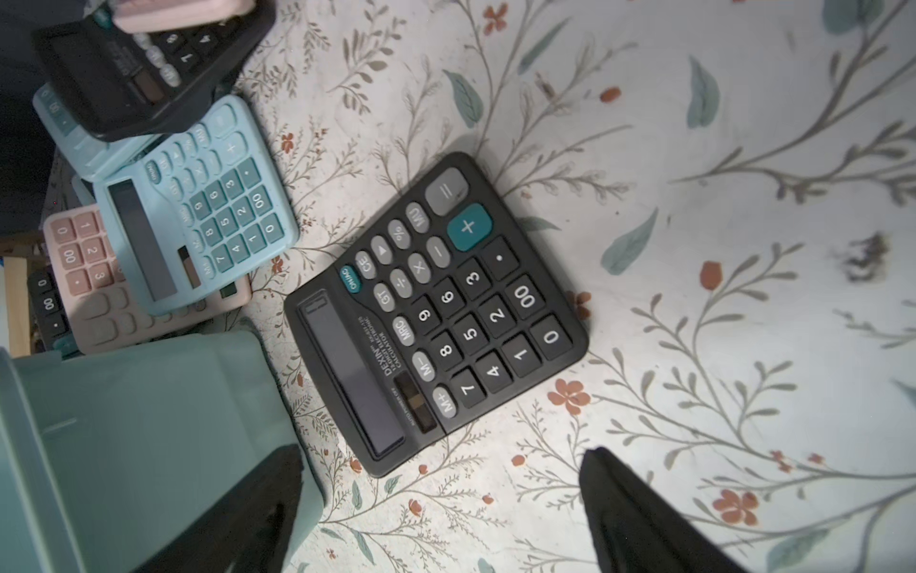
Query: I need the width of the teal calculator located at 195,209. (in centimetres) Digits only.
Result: 15
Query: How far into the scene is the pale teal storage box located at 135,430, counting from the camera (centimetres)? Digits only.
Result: 20
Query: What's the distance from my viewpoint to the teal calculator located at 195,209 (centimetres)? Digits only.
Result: 26
